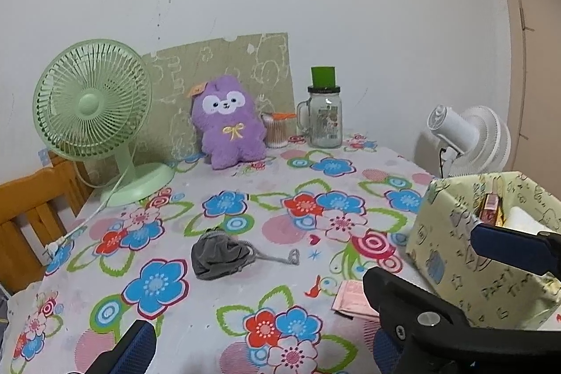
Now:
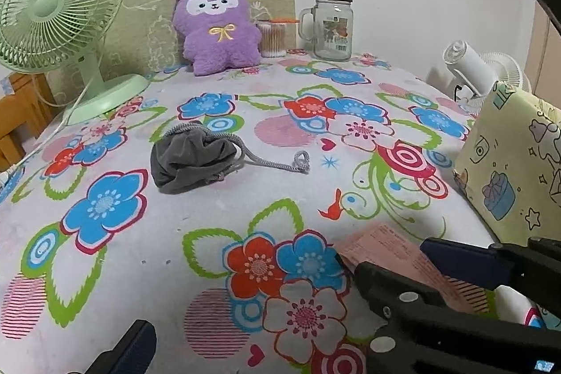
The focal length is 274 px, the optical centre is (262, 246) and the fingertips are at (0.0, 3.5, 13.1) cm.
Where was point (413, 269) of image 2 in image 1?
[360, 325]
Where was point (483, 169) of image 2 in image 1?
[424, 248]
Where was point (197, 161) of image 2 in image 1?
[224, 260]
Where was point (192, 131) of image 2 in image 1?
[219, 238]
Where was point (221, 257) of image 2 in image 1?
[242, 323]
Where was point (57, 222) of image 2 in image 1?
[118, 294]
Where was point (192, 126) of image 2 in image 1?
[219, 234]
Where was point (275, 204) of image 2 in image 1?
[276, 289]
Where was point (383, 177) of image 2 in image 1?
[352, 263]
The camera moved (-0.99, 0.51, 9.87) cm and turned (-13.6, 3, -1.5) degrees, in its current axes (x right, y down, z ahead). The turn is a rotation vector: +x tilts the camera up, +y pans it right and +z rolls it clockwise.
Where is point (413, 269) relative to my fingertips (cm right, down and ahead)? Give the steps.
Match in image 1: (360, 325)
Lens distortion: too large to triangulate
Depth by eye: about 12.8 cm
Right of the camera: about 7.9 cm
Down from the camera: about 1.2 cm
From the fingertips = (right, down, depth) - fingertips = (7.9, 1.2, 12.8) - (0.0, 3.5, 13.1) = (7.9, -2.3, -0.3) cm
Would the fingertips close on that exact spot? no
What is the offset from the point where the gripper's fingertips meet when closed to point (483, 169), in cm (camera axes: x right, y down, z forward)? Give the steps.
Match in image 1: (424, 248)
Lens distortion: too large to triangulate
Depth by eye: about 14.4 cm
Right of the camera: about 16.0 cm
Down from the camera: about -5.6 cm
From the fingertips = (right, down, depth) - fingertips = (16.0, -5.6, 14.4) - (0.0, 3.5, 13.1) = (16.0, -9.1, 1.3) cm
Would the fingertips close on that exact spot? no
